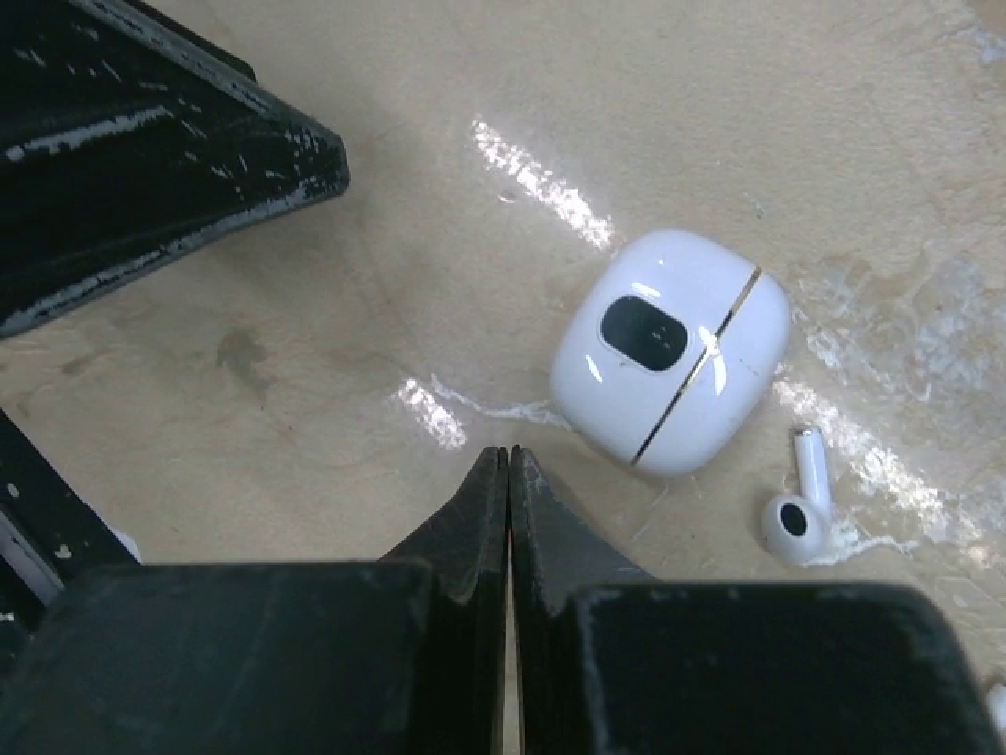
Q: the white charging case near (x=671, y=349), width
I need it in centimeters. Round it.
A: The white charging case near (x=671, y=349): about 4 centimeters.
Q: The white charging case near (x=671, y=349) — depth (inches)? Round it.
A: It's roughly 5 inches from the lens.
